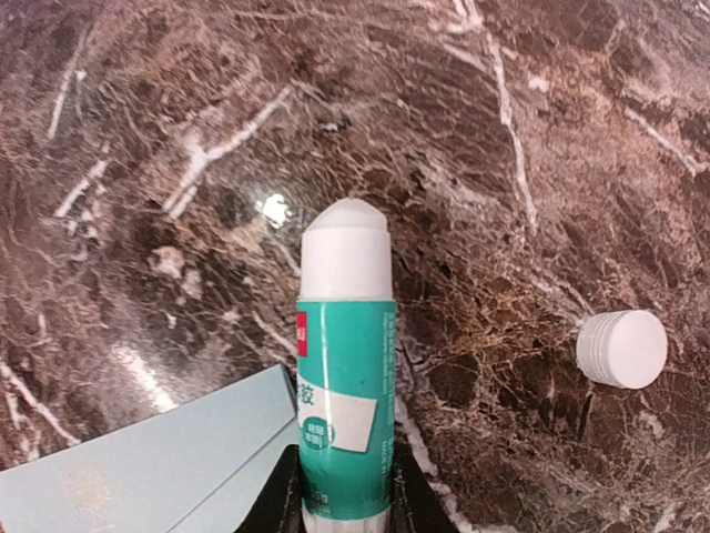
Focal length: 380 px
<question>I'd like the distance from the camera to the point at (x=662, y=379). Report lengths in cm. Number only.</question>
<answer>10.0</answer>
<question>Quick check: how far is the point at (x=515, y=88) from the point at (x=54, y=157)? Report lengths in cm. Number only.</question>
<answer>22.4</answer>
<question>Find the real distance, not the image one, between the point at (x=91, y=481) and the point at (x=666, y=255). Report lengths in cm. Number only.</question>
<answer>25.2</answer>
